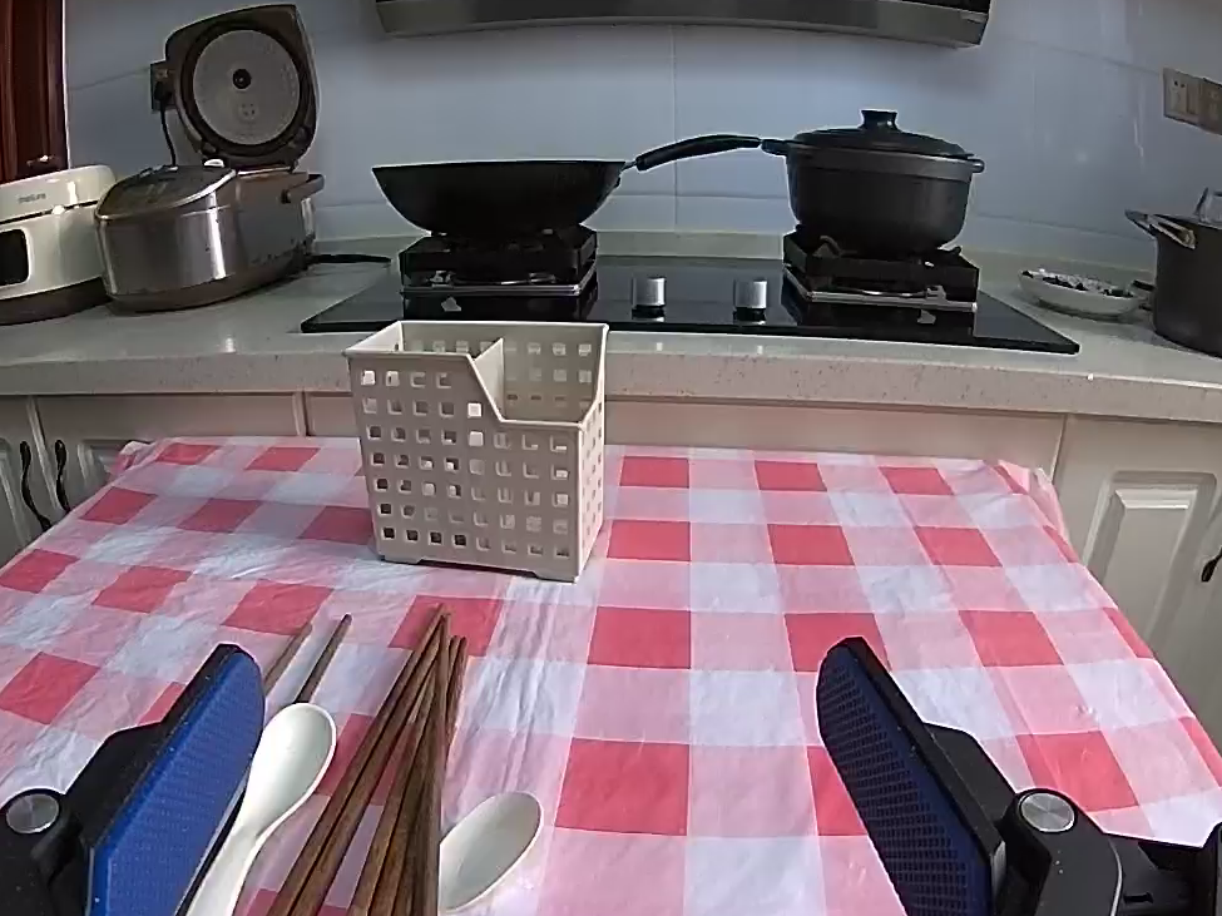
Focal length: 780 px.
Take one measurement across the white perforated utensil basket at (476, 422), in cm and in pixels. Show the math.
Actual size ≈ 16.4 cm
Edges: (473, 565), (477, 321)
Size in the image = √((477 - 473)² + (565 - 321)²) = 244 px
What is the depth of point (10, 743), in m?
0.329
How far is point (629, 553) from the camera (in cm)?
51.7
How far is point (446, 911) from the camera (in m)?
0.258
